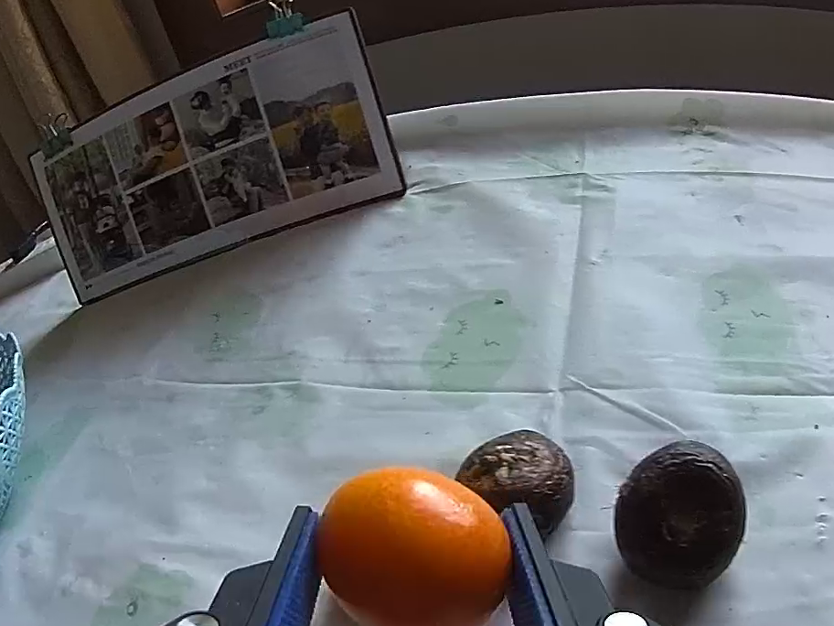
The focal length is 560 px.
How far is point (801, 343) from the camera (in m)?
0.193
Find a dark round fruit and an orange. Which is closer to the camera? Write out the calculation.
Dark round fruit: pixel (682, 501), depth ≈ 14.1 cm
Orange: pixel (413, 551), depth ≈ 9.8 cm
Comparison: 9.8 < 14.1
Closer to the camera: orange
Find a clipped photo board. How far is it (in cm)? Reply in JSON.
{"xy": [271, 138], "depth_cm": 36.9}
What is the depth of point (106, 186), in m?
0.381
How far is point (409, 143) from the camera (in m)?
0.435
